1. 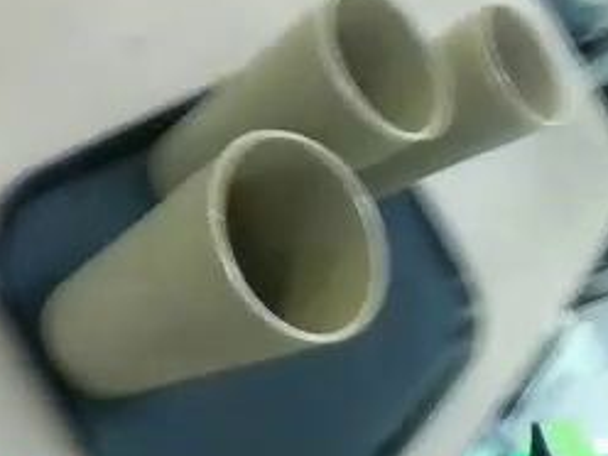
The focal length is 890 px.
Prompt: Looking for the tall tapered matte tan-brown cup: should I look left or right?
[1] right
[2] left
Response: [2] left

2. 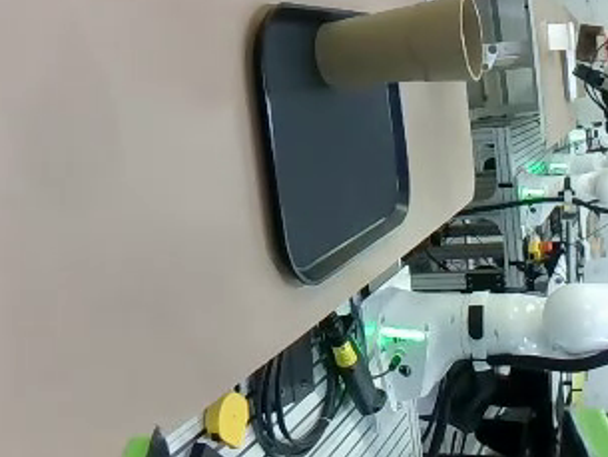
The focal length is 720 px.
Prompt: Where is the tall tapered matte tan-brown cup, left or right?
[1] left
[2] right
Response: [2] right

